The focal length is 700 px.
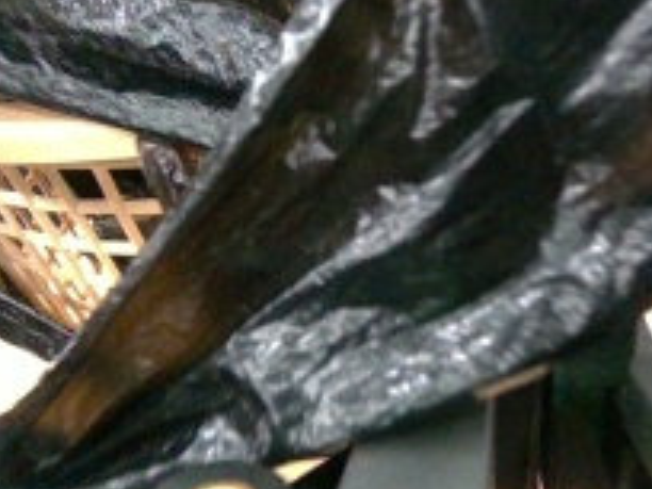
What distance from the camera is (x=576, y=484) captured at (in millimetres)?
80

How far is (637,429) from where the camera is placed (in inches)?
2.65

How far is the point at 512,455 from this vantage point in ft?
0.27

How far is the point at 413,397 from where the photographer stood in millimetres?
69

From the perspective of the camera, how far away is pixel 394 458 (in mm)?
65

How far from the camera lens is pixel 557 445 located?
0.08 metres

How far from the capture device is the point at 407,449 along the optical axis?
0.07 meters
